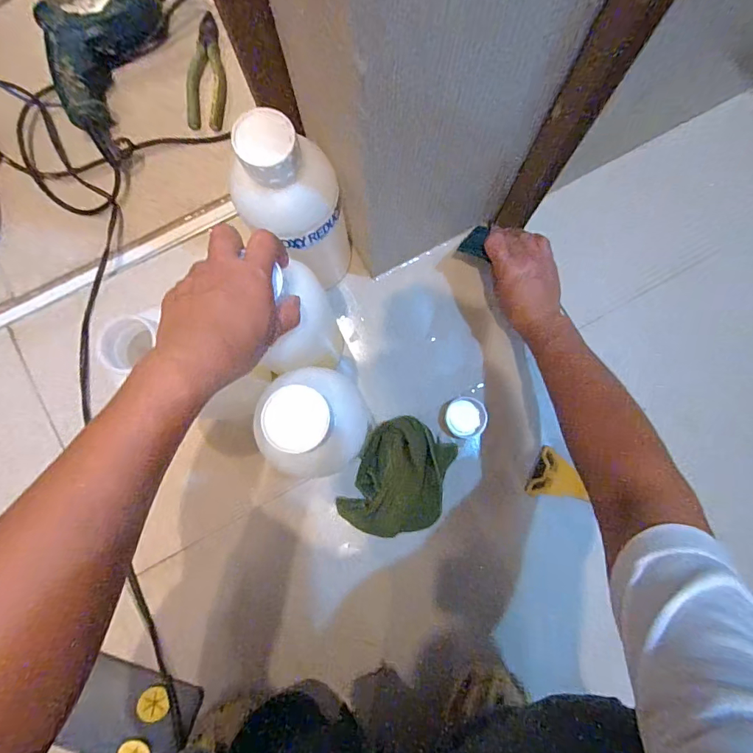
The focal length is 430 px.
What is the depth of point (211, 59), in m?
0.59
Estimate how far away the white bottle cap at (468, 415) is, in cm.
51.2
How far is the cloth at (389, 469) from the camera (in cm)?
49.7
